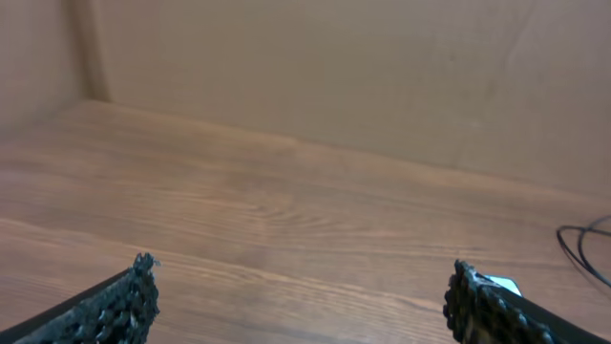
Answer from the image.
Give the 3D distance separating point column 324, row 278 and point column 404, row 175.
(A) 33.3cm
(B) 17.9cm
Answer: A
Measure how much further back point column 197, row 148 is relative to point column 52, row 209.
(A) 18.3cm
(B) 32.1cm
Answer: A
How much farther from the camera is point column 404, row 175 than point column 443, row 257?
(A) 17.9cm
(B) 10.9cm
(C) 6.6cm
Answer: A
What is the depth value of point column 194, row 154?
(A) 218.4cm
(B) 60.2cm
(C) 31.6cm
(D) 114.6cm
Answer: B
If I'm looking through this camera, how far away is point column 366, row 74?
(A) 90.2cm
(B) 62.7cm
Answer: B
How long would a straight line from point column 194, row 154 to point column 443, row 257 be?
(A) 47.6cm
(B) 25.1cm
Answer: A
